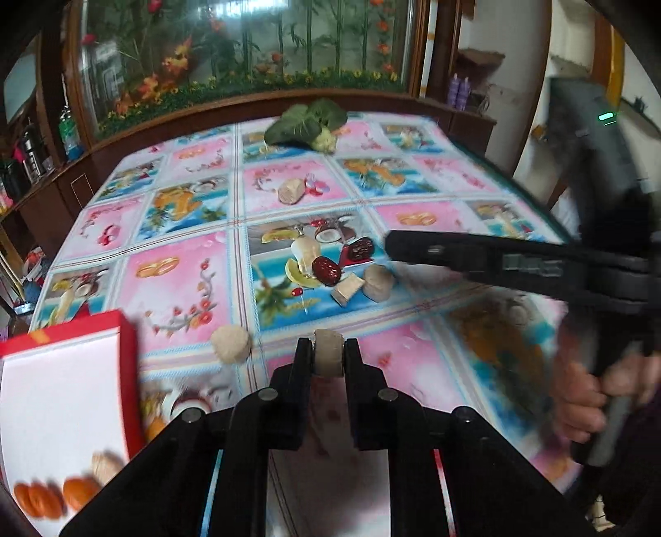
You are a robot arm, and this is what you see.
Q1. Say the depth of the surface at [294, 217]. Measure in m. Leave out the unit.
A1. 0.269

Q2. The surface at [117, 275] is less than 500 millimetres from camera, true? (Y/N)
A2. Y

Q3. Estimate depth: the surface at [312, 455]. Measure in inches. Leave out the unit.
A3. 5.0

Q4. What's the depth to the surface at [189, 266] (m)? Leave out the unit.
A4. 0.220

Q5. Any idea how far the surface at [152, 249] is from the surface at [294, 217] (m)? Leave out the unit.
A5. 0.166

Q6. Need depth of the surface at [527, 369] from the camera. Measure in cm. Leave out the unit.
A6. 16.0

